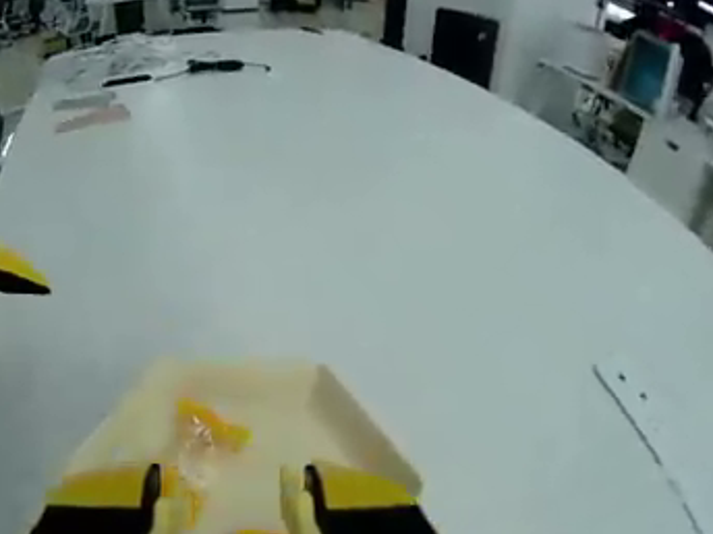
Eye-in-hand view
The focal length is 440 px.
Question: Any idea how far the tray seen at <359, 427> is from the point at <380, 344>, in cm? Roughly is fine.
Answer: 10 cm

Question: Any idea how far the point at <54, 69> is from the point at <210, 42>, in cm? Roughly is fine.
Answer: 52 cm

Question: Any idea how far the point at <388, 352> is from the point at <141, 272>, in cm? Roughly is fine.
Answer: 24 cm

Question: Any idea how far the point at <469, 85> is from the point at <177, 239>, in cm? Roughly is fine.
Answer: 103 cm

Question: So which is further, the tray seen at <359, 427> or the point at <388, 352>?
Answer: the point at <388, 352>

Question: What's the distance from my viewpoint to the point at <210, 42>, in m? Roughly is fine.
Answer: 1.25 m

